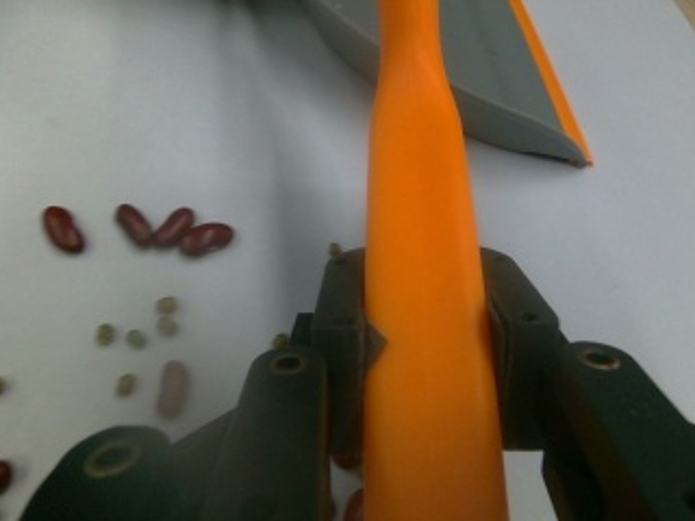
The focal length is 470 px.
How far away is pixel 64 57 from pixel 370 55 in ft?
0.369

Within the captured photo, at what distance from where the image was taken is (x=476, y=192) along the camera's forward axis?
189 millimetres

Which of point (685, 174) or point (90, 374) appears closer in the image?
point (90, 374)

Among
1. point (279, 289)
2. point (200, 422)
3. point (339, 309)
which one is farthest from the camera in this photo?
point (279, 289)

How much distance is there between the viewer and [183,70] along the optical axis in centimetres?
18.5

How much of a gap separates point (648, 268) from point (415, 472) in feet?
0.564

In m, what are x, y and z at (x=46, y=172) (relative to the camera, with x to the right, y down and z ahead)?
(-0.092, -0.027, 0.150)

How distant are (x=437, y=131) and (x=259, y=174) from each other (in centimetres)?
9.6

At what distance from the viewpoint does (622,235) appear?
0.197 meters

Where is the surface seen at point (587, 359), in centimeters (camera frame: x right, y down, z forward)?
(3.6, 1.5, 6.8)

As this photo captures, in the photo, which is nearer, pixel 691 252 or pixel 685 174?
pixel 691 252

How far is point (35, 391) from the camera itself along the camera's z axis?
0.391 feet

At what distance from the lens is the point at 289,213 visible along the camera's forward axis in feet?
0.534

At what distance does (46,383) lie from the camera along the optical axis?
0.396ft

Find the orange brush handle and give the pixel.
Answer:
[426, 326]

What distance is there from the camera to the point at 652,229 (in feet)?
0.670

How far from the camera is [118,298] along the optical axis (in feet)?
0.444

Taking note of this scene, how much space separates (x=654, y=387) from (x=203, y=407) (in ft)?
0.342
